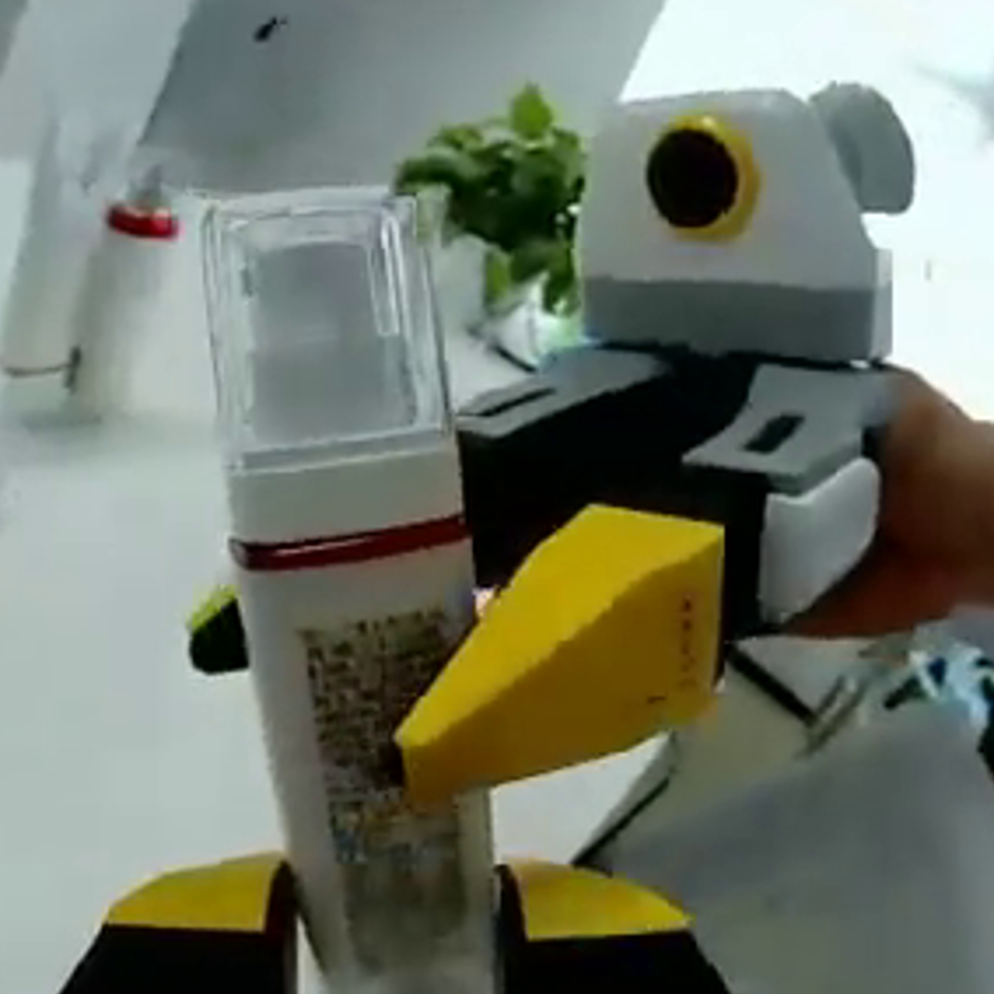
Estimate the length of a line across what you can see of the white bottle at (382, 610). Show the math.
Actual size ~ 2.6 cm
Edges: (247, 624), (470, 602)
Apparent size = sqrt((470 - 247)**2 + (624 - 602)**2) = 224 px
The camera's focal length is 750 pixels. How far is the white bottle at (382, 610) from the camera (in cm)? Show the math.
Distance from the camera = focal length * actual size / apparent size = 750 * 2.6 / 224 = 8.7 cm
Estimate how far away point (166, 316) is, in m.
0.62
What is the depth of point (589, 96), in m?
2.25
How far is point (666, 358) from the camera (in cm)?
16.5
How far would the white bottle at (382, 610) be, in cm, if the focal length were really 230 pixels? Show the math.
Distance from the camera = focal length * actual size / apparent size = 230 * 2.6 / 224 = 2.7 cm
